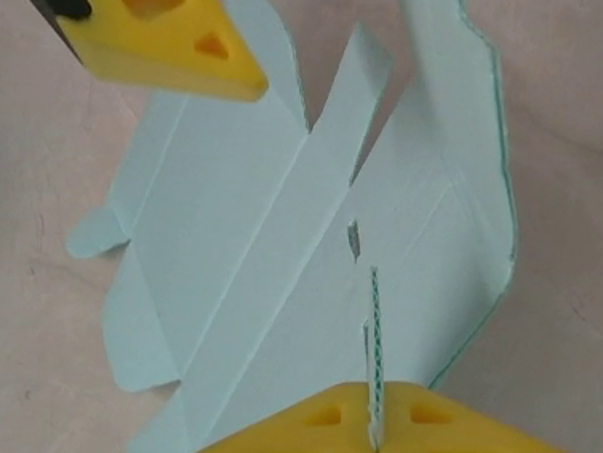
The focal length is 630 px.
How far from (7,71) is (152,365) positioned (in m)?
0.27

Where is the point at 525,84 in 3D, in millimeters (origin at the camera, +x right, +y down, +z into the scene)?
(117, -74, 314)

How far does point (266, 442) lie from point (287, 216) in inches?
7.04

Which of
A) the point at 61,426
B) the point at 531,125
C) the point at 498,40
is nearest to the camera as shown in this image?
the point at 531,125

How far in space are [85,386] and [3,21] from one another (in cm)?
30.1

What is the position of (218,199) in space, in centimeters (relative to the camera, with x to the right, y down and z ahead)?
(-3.8, -1.3, 30.1)

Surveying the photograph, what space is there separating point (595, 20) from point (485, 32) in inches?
2.28

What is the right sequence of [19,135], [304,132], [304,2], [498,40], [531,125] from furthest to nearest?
[19,135] > [304,2] > [498,40] > [531,125] > [304,132]

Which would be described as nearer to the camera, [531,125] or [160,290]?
[531,125]

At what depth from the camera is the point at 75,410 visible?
35.4 centimetres

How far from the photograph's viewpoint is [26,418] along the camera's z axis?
1.199 ft

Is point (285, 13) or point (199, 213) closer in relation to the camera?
point (199, 213)

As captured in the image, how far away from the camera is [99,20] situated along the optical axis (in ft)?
0.36

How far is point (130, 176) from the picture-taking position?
37.7cm

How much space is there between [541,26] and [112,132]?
0.885 feet

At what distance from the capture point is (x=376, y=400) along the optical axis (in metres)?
0.08

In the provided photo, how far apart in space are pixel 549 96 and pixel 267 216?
0.521 feet

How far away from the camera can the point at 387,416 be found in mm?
80

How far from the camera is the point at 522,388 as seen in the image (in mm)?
270

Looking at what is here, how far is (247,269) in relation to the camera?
275 mm

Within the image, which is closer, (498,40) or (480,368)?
(480,368)

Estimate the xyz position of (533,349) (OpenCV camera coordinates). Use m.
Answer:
(0.103, 0.055, 0.273)

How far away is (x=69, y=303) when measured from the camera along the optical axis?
1.247ft
